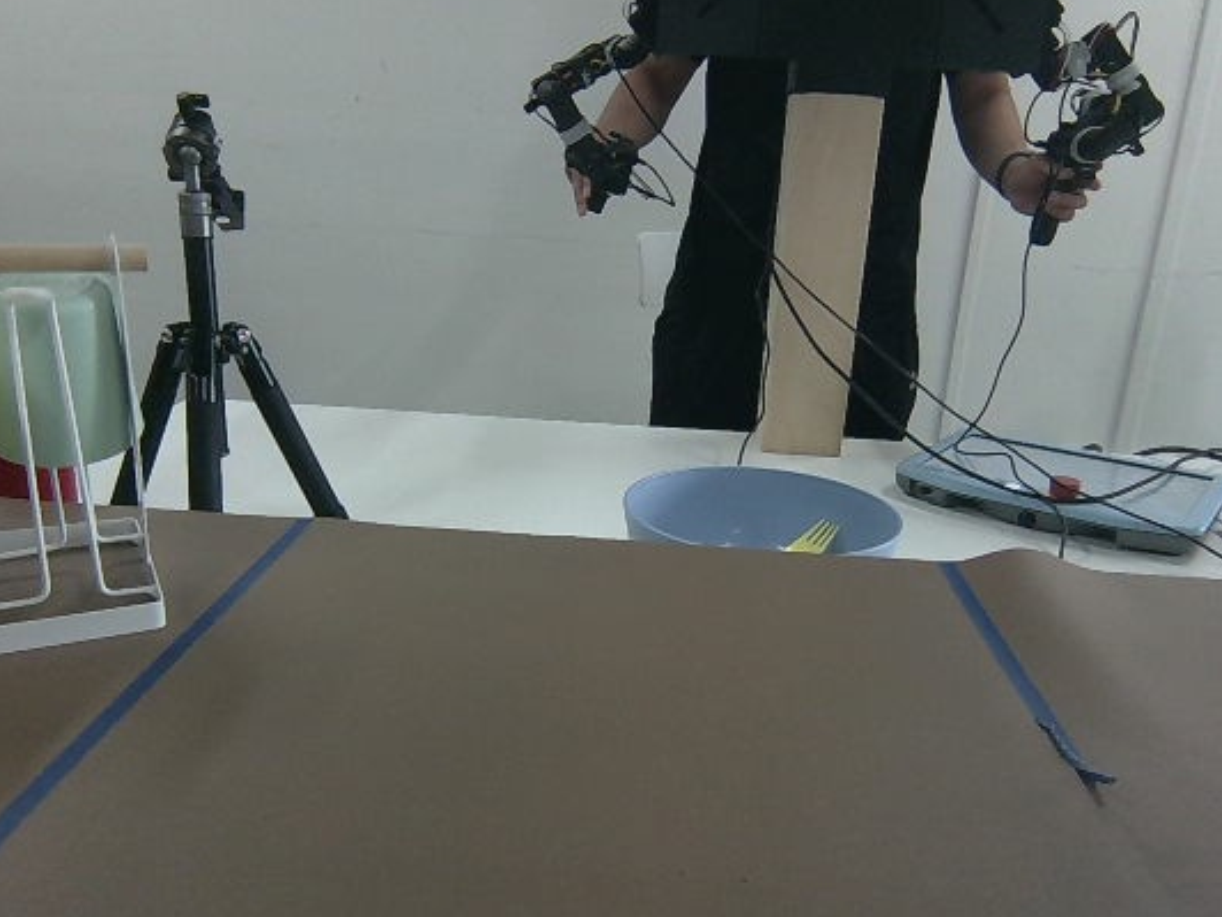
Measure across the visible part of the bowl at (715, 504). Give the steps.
Actual size ≈ 19.5 cm
Opposite edges: (625, 499), (898, 517)
Apparent size = sqrt((898 - 625)^2 + (517 - 499)^2) = 274 px
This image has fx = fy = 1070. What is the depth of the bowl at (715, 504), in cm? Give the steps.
Distance = focal length * actual size / apparent size = 1070 * 19.5 / 274 = 76.1 cm
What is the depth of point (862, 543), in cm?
78.0
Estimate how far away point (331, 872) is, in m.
0.358
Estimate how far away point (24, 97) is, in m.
2.354
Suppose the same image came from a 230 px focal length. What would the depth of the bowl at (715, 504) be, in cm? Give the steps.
Distance = focal length * actual size / apparent size = 230 * 19.5 / 274 = 16.4 cm
